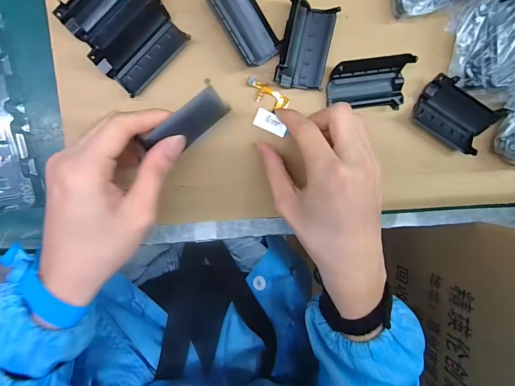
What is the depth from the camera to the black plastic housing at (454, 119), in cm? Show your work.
Edges: (424, 87), (488, 128)
True size parallel to the image plane ≈ 7.2 cm
Size in pixels = √((488 - 424)² + (128 - 87)²) = 76 px
Focal length ≈ 330 px
Distance = focal length · true size / size in pixels = 330 · 7.2 / 76 = 31.3 cm
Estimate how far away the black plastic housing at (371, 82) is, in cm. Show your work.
Edges: (326, 103), (417, 57)
True size parallel to the image plane ≈ 9.1 cm
Size in pixels = √((417 - 326)² + (103 - 57)²) = 102 px
Distance = focal length · true size / size in pixels = 330 · 9.1 / 102 = 29.4 cm
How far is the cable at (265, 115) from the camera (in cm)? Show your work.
Edges: (249, 77), (284, 136)
True size parallel to the image plane ≈ 6.2 cm
Size in pixels = √((284 - 249)² + (136 - 77)²) = 69 px
Distance = focal length · true size / size in pixels = 330 · 6.2 / 69 = 29.7 cm
